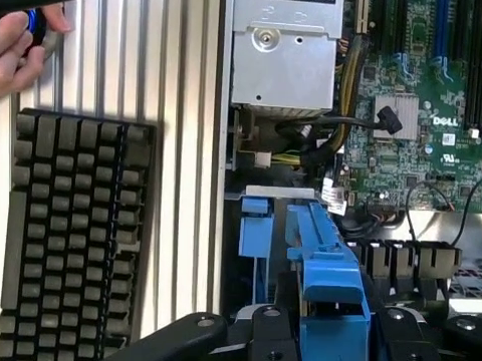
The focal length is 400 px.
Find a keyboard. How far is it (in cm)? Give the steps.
Location: (68, 251)
Edge pixels: (5, 258), (136, 270)
Size in pixels = √((136 - 5)² + (270 - 258)²) = 132 px
Physical size ≈ 12.2 cm
Depth = focal length · physical size / size in pixels = 400 · 12.2 / 132 = 37.0 cm
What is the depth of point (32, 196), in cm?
36.8
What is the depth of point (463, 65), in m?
0.402
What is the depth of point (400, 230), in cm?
42.4
